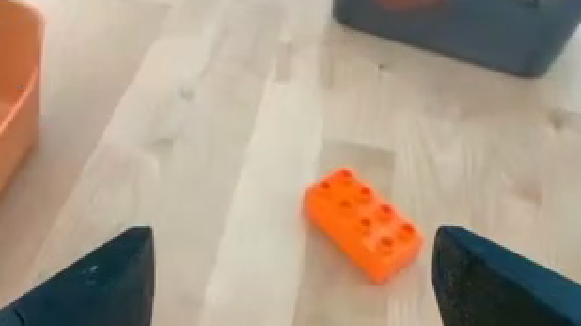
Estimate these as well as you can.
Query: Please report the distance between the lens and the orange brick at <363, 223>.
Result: about 331 millimetres
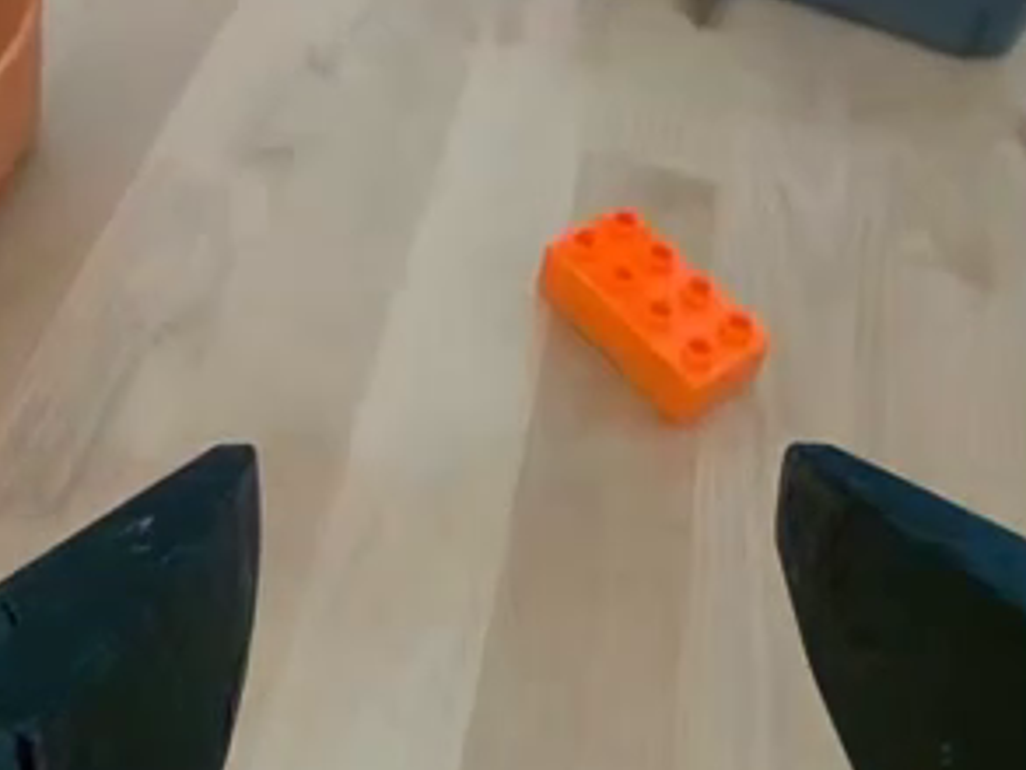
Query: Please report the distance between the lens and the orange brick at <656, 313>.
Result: about 324 millimetres
